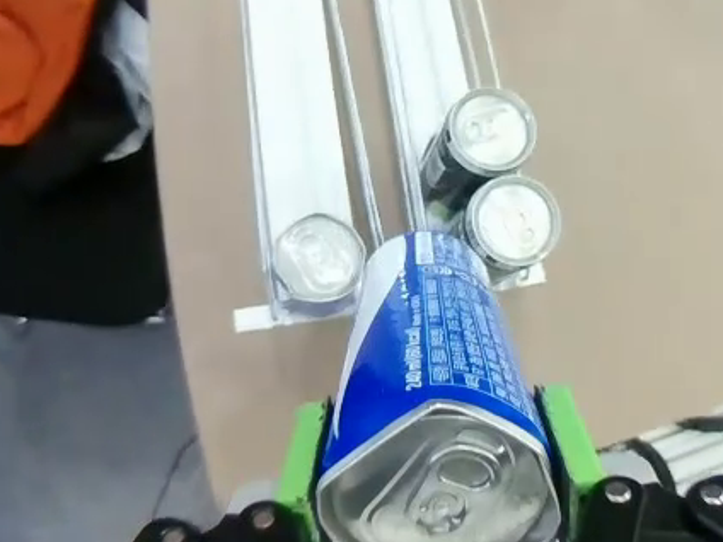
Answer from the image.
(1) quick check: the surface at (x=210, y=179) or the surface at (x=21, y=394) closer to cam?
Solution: the surface at (x=210, y=179)
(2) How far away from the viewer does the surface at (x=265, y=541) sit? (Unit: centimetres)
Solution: about 10.1 cm
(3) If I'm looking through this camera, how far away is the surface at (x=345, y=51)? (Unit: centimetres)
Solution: about 50.7 cm
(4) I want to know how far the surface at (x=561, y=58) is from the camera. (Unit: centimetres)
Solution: about 52.3 cm
